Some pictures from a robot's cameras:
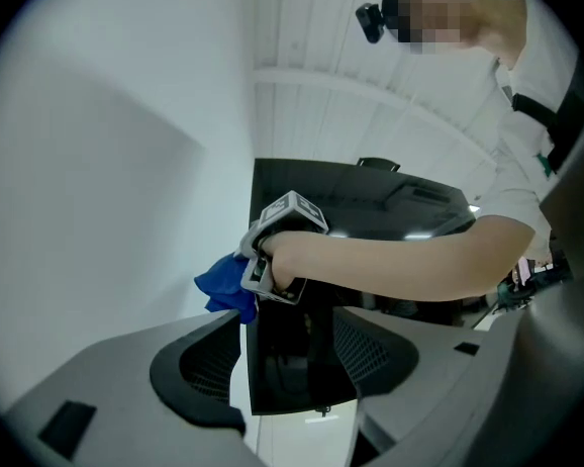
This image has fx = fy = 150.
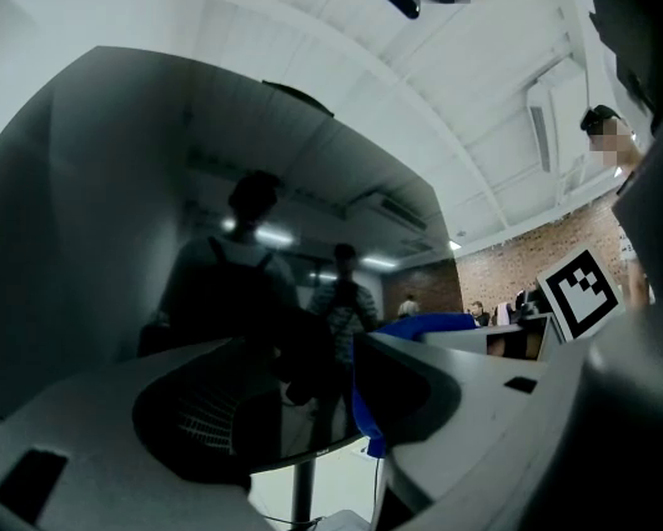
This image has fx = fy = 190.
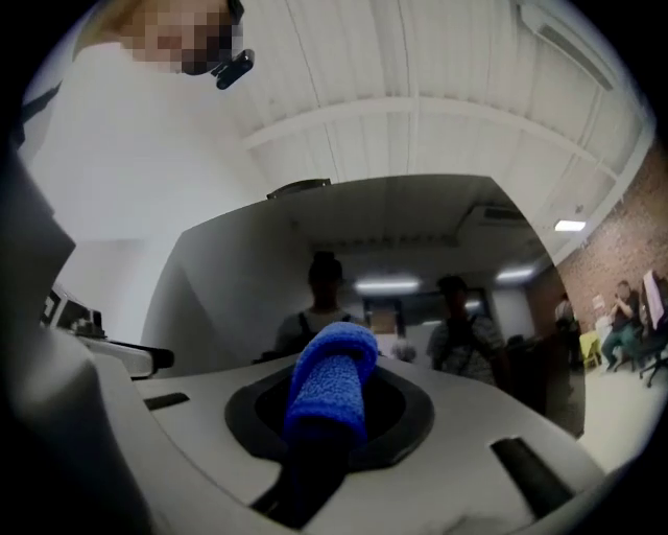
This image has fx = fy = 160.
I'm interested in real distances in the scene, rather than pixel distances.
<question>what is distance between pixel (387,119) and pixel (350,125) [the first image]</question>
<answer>44 cm</answer>
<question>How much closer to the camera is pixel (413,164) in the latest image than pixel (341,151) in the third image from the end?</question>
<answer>43 cm</answer>
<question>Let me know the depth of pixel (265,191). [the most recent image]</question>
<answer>153 cm</answer>
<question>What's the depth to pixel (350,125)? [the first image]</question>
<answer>143 cm</answer>
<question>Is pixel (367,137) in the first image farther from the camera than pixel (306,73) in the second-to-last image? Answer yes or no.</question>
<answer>yes</answer>
